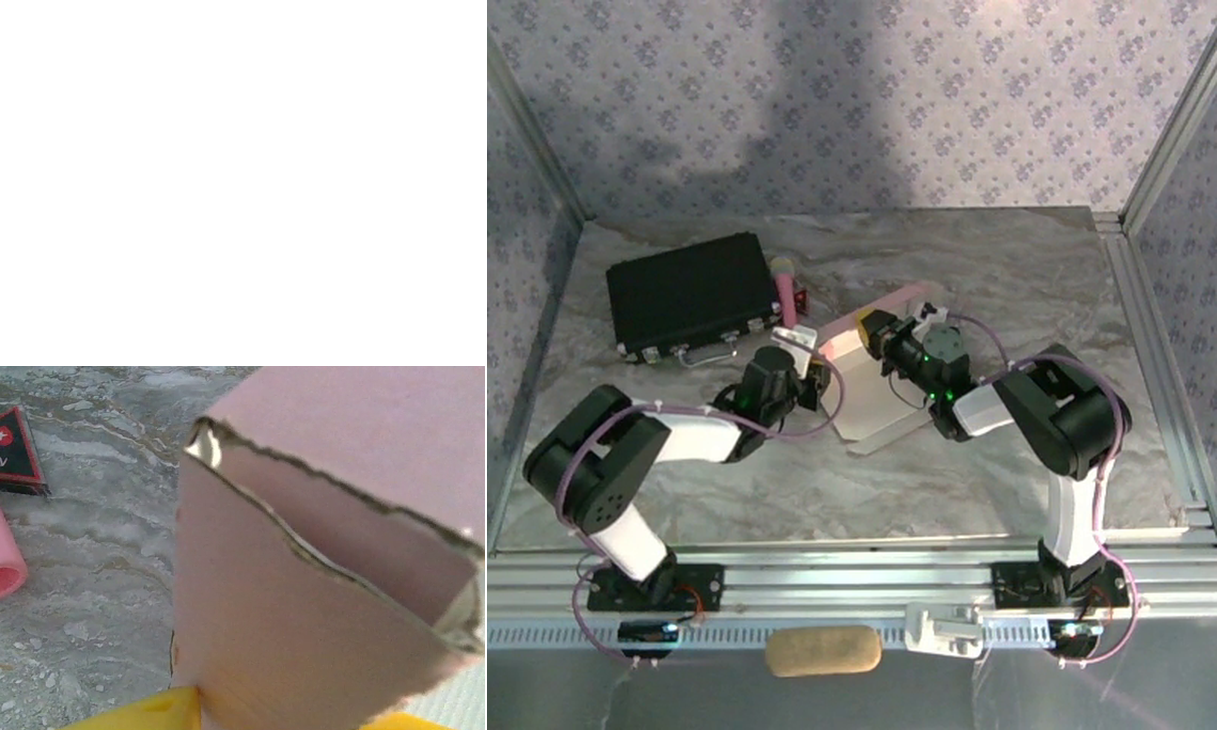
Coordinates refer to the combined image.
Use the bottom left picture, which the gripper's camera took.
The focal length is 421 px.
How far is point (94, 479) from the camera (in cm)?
21.4
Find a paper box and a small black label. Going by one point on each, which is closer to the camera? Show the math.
Paper box: at (320, 615), depth ≈ 4.8 cm
Small black label: at (1, 448), depth ≈ 20.8 cm
Comparison: 4.8 < 20.8
Closer to the camera: paper box
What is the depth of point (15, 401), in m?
0.229
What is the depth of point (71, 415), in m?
0.240
